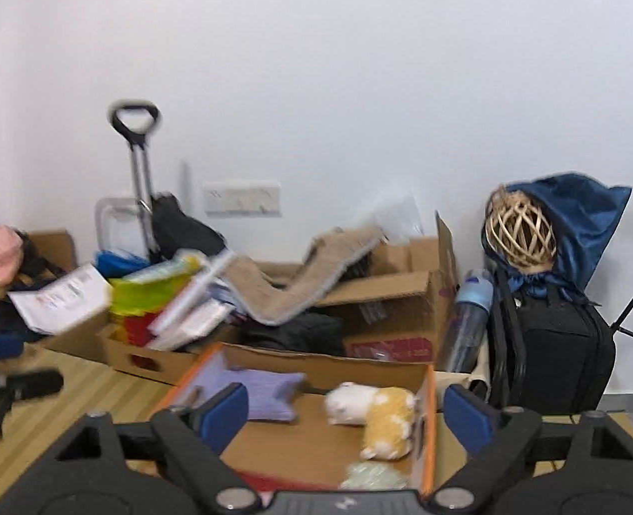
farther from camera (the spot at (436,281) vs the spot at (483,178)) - the spot at (483,178)
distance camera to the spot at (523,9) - 73.7 centimetres
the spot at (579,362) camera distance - 57.9 centimetres
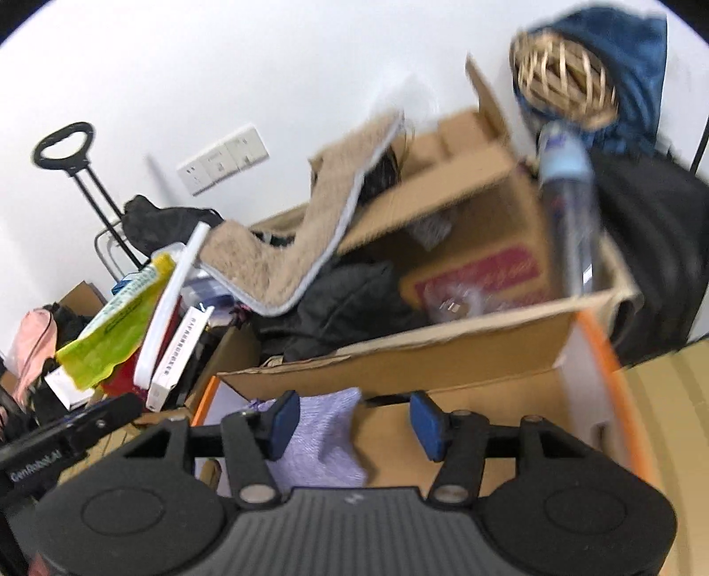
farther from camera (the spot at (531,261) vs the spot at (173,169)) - the spot at (173,169)
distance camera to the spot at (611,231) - 27.5 centimetres
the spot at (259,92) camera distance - 58.5 centimetres
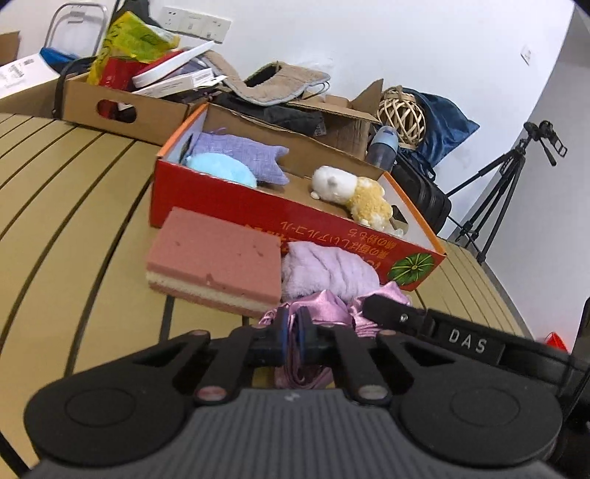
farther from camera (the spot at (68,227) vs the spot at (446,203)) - the spot at (446,203)
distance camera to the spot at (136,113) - 32.5 centimetres
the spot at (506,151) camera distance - 105.3 centimetres
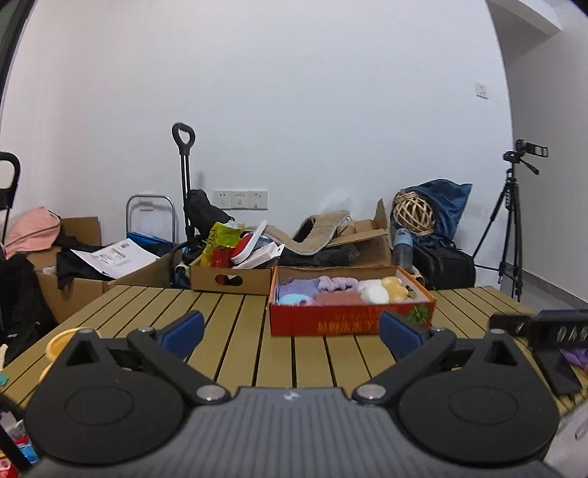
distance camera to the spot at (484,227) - 125.2 centimetres
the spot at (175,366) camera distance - 6.9 centimetres
